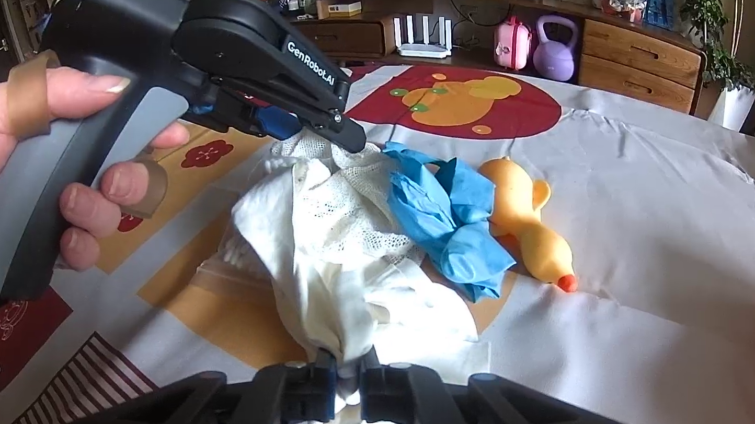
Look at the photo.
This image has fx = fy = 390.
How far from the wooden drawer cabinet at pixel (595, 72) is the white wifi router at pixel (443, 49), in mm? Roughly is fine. They're about 662 mm apart.
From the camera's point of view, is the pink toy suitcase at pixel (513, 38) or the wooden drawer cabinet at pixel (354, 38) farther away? It's the wooden drawer cabinet.
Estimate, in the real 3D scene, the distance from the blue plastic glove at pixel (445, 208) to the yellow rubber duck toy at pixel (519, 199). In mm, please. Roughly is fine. ~58 mm
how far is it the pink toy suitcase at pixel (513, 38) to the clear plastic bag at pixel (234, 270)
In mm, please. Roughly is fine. About 1477 mm.
